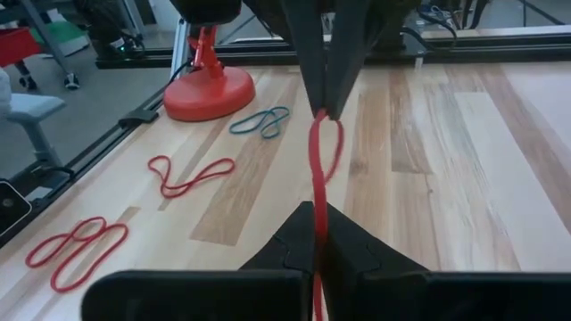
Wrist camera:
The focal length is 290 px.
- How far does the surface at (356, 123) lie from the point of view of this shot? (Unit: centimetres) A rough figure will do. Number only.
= 38
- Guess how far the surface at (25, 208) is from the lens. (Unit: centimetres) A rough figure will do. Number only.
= 30
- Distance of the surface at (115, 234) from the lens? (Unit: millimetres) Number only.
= 278
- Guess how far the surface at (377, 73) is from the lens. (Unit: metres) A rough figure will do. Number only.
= 0.49
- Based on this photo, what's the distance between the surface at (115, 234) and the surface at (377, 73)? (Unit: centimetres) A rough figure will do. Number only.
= 44
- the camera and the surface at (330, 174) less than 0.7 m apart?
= Yep.
